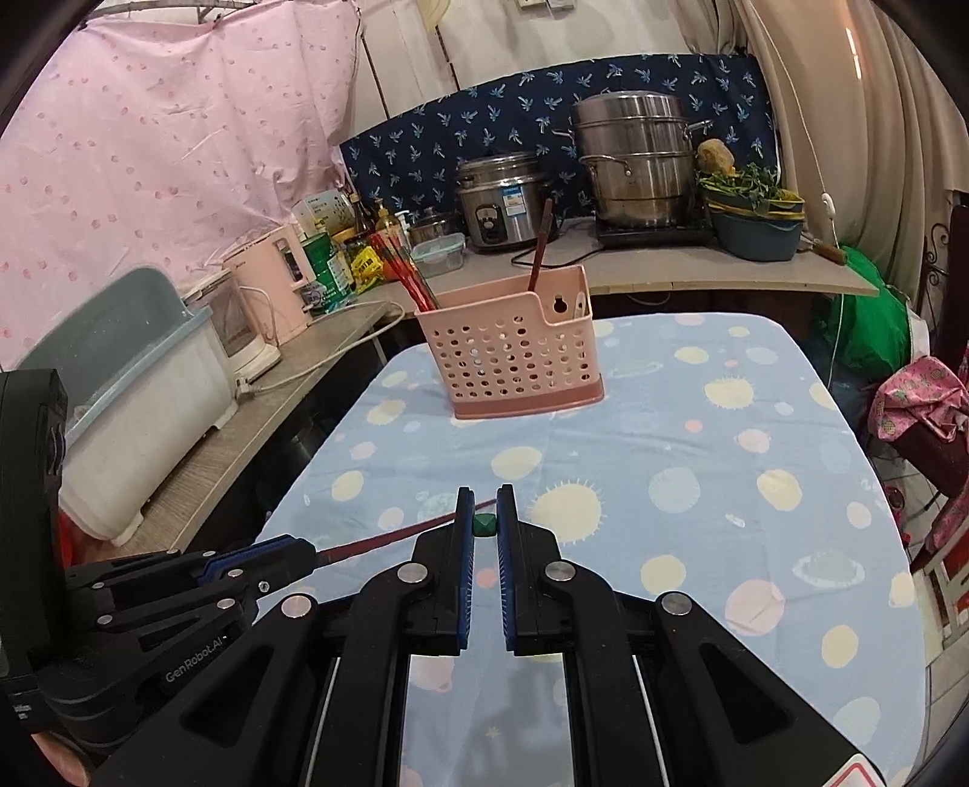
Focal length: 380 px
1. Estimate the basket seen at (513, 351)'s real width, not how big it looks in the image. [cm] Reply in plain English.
17.8 cm, roughly.
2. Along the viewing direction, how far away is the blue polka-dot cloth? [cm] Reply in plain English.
Estimated at 28.5 cm.
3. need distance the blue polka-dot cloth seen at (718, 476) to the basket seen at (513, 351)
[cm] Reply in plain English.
Approximately 24.2 cm.
